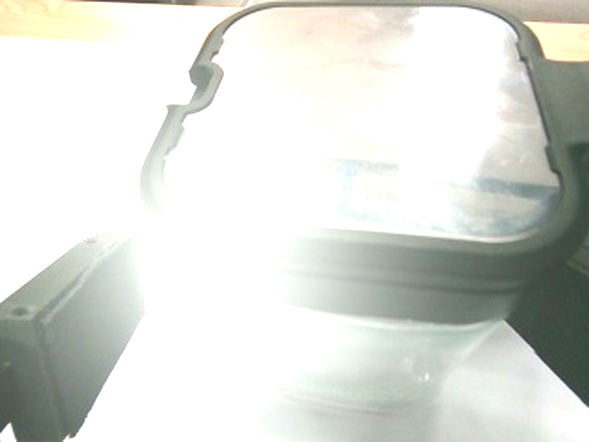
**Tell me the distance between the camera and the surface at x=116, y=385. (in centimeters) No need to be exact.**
13 centimeters

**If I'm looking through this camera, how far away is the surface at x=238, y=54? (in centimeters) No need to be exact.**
9 centimeters

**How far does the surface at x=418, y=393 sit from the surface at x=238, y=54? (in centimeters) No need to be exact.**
11 centimeters

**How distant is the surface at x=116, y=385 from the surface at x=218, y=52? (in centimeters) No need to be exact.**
11 centimeters

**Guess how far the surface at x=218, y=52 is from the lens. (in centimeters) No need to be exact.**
9 centimeters

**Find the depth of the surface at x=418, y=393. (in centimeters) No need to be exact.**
13 centimeters

